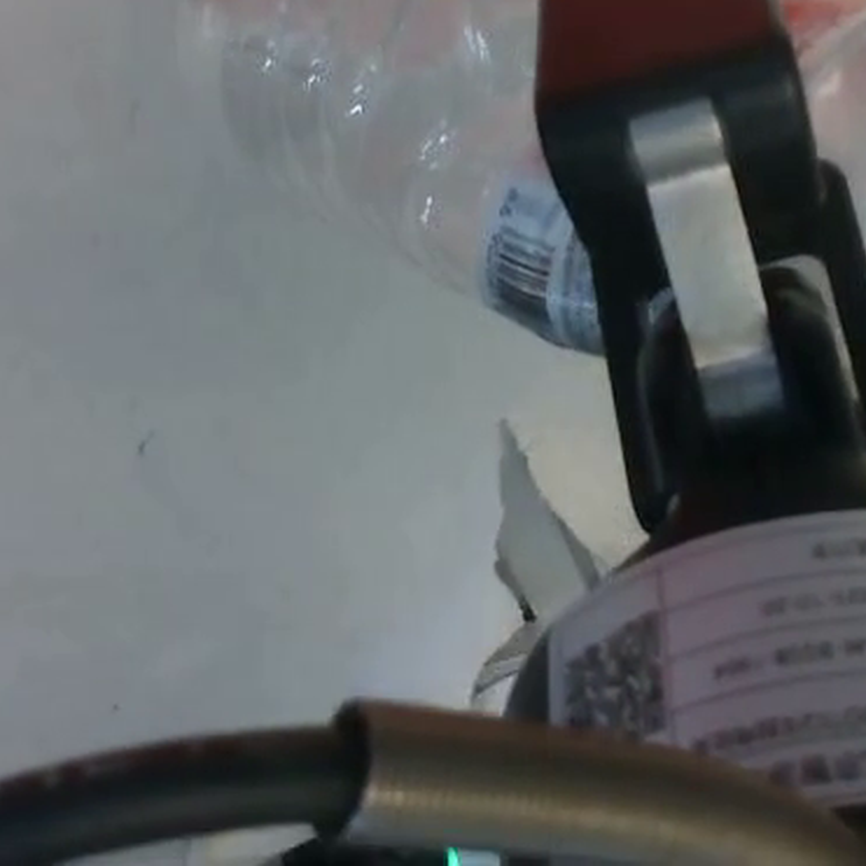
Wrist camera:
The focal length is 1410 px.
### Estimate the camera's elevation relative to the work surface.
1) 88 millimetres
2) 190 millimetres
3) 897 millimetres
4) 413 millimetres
4)

